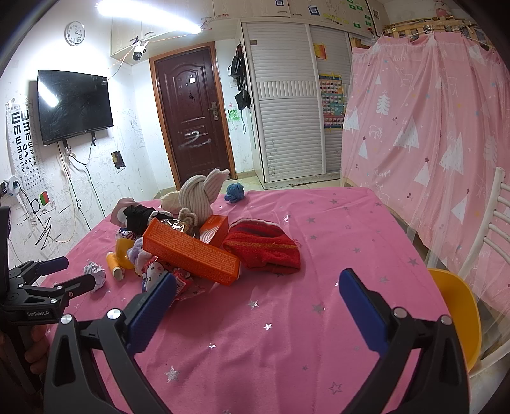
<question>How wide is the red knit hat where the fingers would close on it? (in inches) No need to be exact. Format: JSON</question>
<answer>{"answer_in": 3}</answer>
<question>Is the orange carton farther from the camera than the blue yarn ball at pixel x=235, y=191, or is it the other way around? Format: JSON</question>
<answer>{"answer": "blue yarn ball"}</answer>
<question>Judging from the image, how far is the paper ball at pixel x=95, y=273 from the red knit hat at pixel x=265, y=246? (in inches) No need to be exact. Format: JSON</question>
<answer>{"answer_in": 8}</answer>
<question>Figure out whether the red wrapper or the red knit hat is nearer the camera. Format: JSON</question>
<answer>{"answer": "red wrapper"}</answer>
